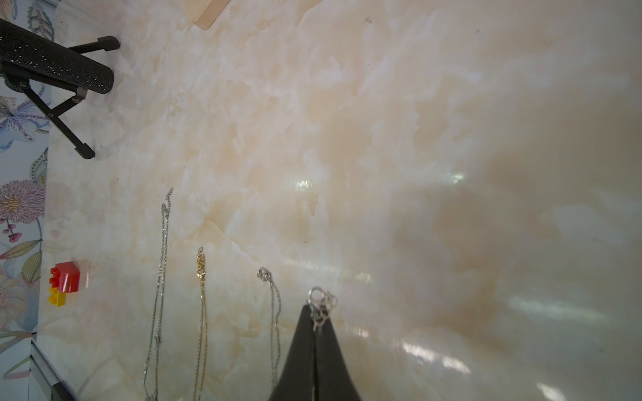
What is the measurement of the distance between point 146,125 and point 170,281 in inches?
6.98

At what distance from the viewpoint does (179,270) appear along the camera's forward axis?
229 millimetres

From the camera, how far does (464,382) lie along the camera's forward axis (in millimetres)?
108

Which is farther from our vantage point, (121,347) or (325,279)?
(121,347)

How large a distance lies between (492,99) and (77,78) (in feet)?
1.497

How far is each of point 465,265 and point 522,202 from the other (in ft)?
0.118

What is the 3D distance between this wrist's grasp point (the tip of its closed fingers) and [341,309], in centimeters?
5.1

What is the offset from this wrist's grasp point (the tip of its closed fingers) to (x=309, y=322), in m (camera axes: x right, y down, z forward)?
(-0.002, -0.007, -0.014)

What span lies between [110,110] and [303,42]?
341 millimetres

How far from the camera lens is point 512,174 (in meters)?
0.102

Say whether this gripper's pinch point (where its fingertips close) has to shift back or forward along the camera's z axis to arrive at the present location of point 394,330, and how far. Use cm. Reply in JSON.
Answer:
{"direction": "forward", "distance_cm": 2.9}

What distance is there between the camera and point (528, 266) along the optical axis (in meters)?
0.098

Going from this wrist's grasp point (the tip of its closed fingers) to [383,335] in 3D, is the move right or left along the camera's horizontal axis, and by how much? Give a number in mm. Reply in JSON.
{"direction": "right", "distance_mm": 39}

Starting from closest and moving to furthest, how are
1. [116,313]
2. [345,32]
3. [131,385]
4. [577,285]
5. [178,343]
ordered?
[577,285], [345,32], [178,343], [131,385], [116,313]

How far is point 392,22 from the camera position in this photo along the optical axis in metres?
0.131

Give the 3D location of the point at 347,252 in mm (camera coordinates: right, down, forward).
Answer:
(21, 35, 140)

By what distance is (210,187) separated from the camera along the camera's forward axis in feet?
0.685

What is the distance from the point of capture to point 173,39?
0.825 ft

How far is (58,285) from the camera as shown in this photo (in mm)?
366

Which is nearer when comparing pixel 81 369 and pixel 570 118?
pixel 570 118

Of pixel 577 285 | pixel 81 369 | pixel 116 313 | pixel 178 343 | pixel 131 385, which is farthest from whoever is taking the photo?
pixel 81 369

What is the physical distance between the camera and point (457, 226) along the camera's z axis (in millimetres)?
112

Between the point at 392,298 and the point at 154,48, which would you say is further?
the point at 154,48

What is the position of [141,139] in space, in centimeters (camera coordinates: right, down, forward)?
(-21.6, -6.1, 28.1)

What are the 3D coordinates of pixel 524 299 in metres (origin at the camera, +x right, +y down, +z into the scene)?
(0.093, 0.044, 0.098)

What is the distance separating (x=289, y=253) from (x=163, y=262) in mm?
171

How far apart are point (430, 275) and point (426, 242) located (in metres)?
0.016
